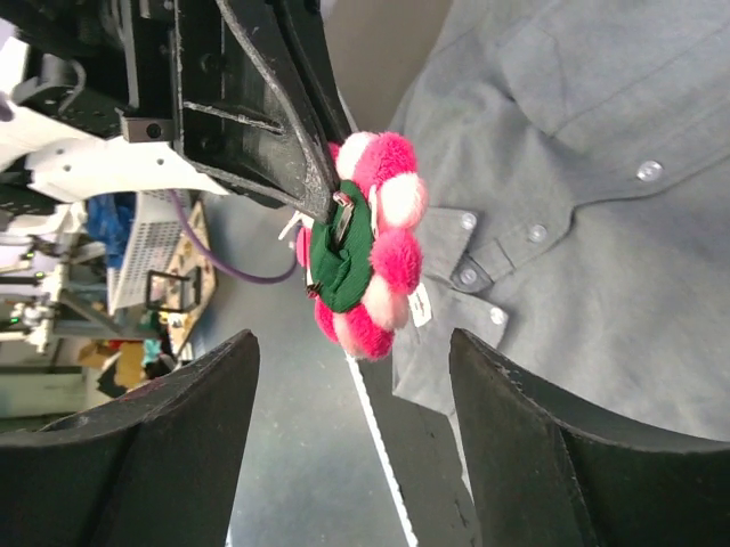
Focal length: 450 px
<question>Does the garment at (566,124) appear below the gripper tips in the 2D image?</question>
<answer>No.</answer>
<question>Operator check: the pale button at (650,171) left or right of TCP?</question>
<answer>Right.</answer>
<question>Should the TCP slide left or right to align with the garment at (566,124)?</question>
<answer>Right.</answer>
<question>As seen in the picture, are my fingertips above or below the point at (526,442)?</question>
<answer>Above.</answer>
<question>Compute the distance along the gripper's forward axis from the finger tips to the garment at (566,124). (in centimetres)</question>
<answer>17.5 cm.</answer>
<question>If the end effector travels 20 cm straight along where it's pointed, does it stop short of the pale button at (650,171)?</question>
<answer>No.</answer>
